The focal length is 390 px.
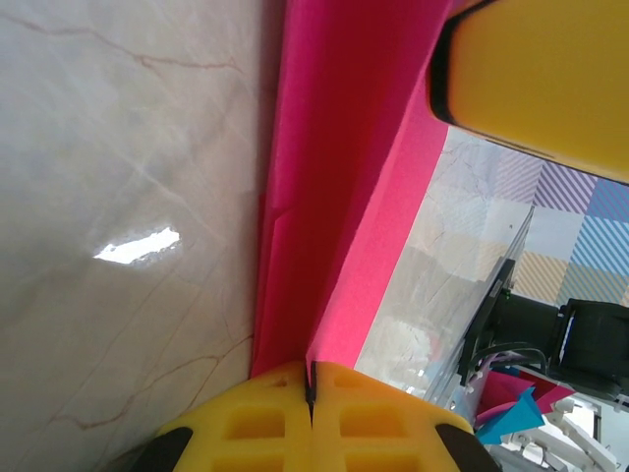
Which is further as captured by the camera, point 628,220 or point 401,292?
point 628,220

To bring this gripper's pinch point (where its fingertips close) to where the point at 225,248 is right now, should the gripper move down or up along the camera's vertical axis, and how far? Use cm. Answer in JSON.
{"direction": "up", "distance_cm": 3.3}

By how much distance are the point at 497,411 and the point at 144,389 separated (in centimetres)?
89.1

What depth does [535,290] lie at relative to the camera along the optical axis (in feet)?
2.333

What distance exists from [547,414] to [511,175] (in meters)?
0.800

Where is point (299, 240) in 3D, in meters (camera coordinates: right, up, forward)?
(-0.002, -0.001, 0.075)

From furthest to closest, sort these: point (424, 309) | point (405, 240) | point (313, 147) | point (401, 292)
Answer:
point (424, 309)
point (401, 292)
point (405, 240)
point (313, 147)

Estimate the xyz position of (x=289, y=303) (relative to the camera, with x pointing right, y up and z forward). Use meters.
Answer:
(-0.004, -0.014, 0.080)

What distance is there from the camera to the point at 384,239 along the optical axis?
115mm

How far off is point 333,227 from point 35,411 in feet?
0.174

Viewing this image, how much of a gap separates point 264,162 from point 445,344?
0.831 feet

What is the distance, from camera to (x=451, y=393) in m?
0.365

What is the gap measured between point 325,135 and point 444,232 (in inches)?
5.29

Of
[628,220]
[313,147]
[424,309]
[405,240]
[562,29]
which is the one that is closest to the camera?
[562,29]

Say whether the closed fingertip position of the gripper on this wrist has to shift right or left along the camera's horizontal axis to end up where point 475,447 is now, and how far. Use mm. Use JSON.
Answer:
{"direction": "right", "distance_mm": 24}

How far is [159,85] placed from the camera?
1.86 inches

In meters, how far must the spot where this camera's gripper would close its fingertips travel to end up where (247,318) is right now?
0.029

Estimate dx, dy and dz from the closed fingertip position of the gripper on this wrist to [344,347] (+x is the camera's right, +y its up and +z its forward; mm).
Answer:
(10, 3, 20)

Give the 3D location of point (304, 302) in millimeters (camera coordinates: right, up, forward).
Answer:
(-1, -14, 81)

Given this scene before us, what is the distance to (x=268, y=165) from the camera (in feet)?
0.224

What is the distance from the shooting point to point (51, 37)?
3.7 centimetres

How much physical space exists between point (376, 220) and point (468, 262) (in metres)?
0.185

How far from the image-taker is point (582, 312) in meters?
0.382

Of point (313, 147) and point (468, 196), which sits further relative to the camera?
point (468, 196)

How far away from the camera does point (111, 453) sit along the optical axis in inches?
2.22

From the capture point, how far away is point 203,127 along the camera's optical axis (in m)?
0.054

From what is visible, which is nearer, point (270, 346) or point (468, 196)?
point (270, 346)
